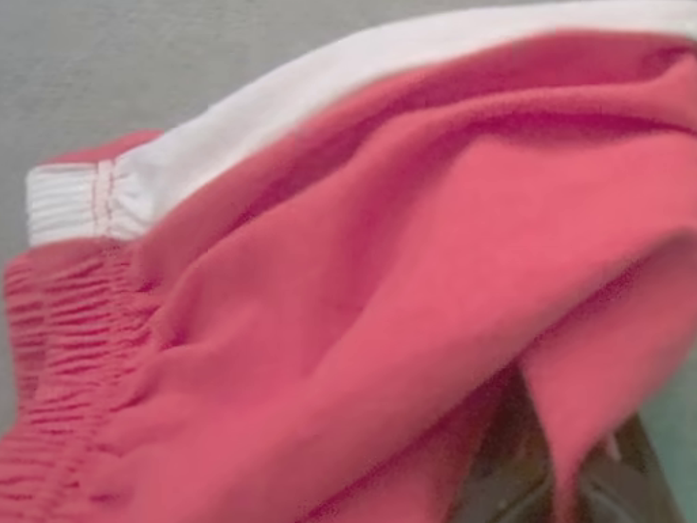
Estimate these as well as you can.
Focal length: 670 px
how far away is pixel (x=670, y=406) from the camera in this shot
[A] 7.3 cm
[B] 34.9 cm
[C] 16.0 cm
[C]
How far off is pixel (x=112, y=48) from whoever took this picture?
[A] 18.4 cm
[B] 29.9 cm
[C] 48.6 cm
[D] 79.1 cm
[B]
What depth would a depth sensor at the camera report for pixel (x=15, y=35)?
[A] 15.8 cm
[B] 31.9 cm
[C] 64.4 cm
[B]
